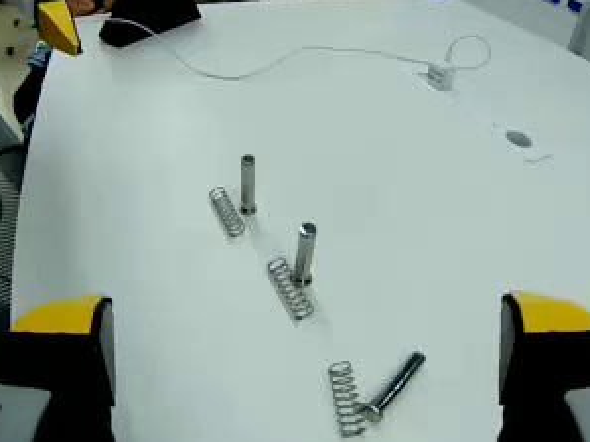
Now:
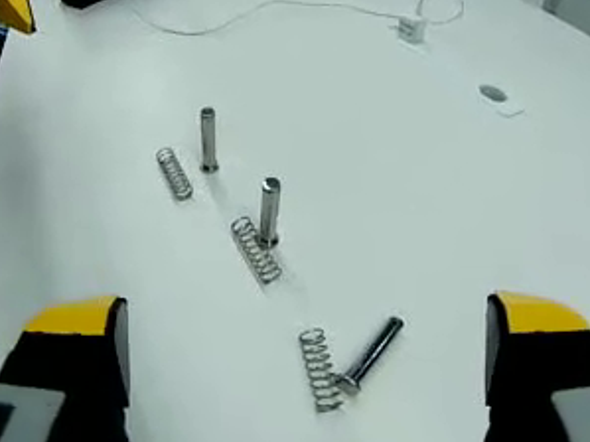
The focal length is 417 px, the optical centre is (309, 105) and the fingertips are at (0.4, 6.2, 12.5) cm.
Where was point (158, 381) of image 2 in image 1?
[193, 407]
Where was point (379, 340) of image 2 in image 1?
[402, 373]
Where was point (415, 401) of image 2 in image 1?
[433, 428]
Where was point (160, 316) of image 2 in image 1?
[194, 345]
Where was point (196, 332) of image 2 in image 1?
[230, 361]
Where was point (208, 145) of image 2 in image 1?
[247, 189]
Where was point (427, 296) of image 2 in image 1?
[447, 332]
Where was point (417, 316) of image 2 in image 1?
[436, 350]
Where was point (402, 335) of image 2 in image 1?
[423, 369]
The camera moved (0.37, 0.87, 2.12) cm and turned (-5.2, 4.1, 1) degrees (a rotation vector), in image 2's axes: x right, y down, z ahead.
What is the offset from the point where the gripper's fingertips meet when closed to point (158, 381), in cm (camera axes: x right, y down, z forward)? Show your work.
Same point in image 1: (193, 407)
Lens distortion: too large to triangulate
Depth by eye ~ 18.5 cm
Right of the camera ~ -8.4 cm
Down from the camera ~ 15.5 cm
Offset = (right, down, depth) - fingertips = (-8.4, 15.5, 18.5) - (0.4, 6.2, 12.5) = (-8.8, 9.3, 6.0) cm
Between the fingers? no
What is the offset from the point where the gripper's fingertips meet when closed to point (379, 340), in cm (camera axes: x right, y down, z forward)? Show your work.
Same point in image 1: (402, 373)
Lens distortion: too large to triangulate
Depth by eye ~ 21.9 cm
Right of the camera ~ 4.2 cm
Down from the camera ~ 14.1 cm
Offset = (right, down, depth) - fingertips = (4.2, 14.1, 21.9) - (0.4, 6.2, 12.5) = (3.8, 7.9, 9.4) cm
Between the fingers? no
